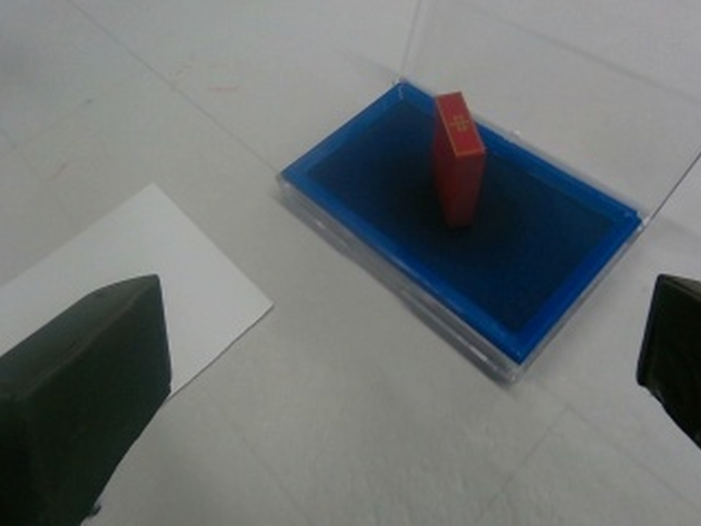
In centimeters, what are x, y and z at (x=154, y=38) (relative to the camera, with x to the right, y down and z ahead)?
(-13.1, -15.1, 31.9)

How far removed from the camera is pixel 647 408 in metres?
0.17

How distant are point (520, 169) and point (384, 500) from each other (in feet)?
0.48

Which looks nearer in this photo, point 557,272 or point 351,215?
point 557,272

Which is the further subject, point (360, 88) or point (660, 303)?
point (360, 88)

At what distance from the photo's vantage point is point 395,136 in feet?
0.74

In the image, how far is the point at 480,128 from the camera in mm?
219

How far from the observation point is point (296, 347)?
0.633 ft

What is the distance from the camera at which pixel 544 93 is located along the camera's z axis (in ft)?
0.82

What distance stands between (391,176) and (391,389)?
3.66 inches

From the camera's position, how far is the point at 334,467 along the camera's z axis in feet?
0.55

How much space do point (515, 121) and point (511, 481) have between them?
0.17 m

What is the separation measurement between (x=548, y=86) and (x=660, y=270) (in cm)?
11.7

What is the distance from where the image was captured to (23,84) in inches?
12.12

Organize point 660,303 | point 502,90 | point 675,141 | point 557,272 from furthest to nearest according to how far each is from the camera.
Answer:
point 502,90, point 675,141, point 557,272, point 660,303

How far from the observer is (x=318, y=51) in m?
0.29

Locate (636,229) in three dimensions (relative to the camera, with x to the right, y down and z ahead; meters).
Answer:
(0.113, -0.014, 0.186)
